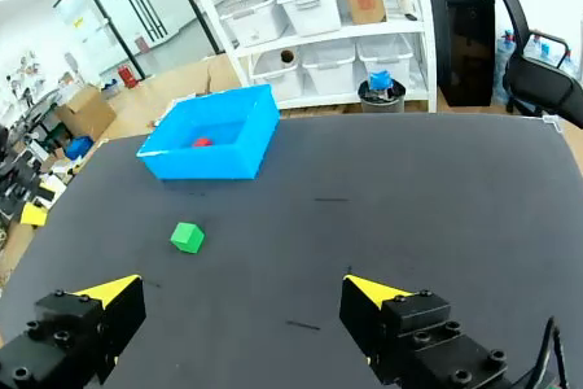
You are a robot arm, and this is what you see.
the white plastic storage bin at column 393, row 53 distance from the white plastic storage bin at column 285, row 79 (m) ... 0.651
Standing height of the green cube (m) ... 0.026
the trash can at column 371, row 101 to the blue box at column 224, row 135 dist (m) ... 1.002
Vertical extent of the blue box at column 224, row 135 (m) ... 0.071
